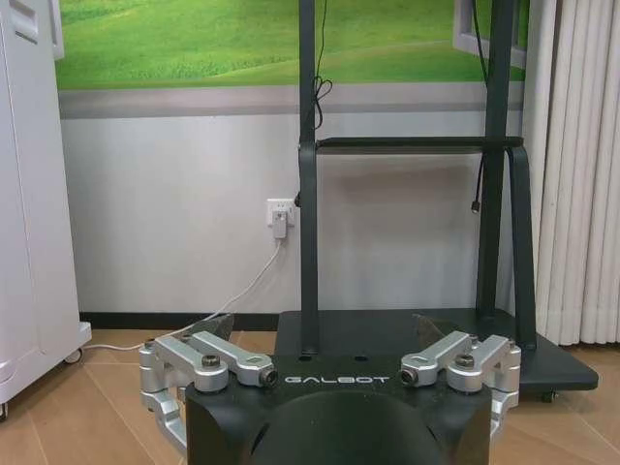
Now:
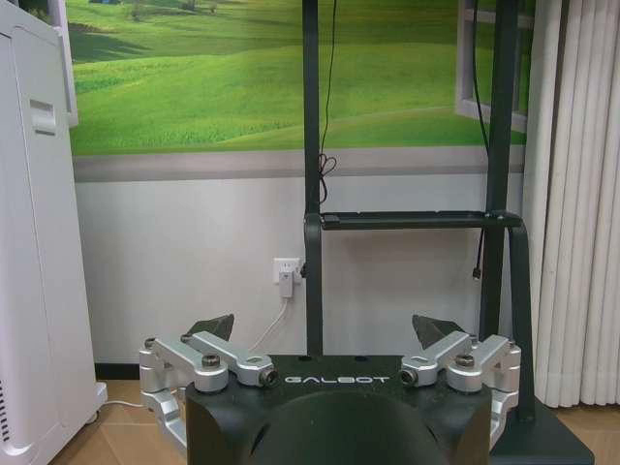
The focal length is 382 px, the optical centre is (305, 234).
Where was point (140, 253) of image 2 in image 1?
[129, 194]
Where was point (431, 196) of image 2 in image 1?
[429, 134]
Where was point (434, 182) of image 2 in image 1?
[432, 120]
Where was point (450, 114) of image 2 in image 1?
[449, 49]
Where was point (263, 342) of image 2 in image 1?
[256, 287]
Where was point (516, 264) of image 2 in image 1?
[517, 188]
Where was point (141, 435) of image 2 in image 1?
[127, 372]
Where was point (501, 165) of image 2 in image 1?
[500, 94]
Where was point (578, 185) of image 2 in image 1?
[579, 113]
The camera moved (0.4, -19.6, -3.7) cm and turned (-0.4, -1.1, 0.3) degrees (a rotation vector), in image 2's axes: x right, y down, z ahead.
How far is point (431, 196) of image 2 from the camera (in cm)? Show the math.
In image 1: (429, 134)
Lens distortion: small
Without the rotation = (429, 134) rotated by (0.4, 1.1, -0.3) degrees = (437, 130)
Parallax in y = 130 - 196 = -66 px
Pixels from centre = 130 - 234 = -104 px
Depth = (focal length · move down - pixels from centre · move ahead) / parallax = (382 · (-19.6) - (-104) · (-3.7)) / (-66) = (-7487.2 - 384.8) / (-66) = -7872 / (-66) = 119.3 cm
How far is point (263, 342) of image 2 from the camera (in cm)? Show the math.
In image 1: (256, 287)
Lens distortion: small
Without the rotation = (256, 287) rotated by (0.4, 1.1, -0.3) degrees = (264, 284)
Parallax in y = 284 - 342 = -58 px
Pixels from centre = 284 - 234 = 50 px
Depth = (focal length · move down - pixels from centre · move ahead) / parallax = (382 · (-19.6) - 50 · (-3.7)) / (-58) = (-7487.2 - (-185)) / (-58) = -7302.2 / (-58) = 125.9 cm
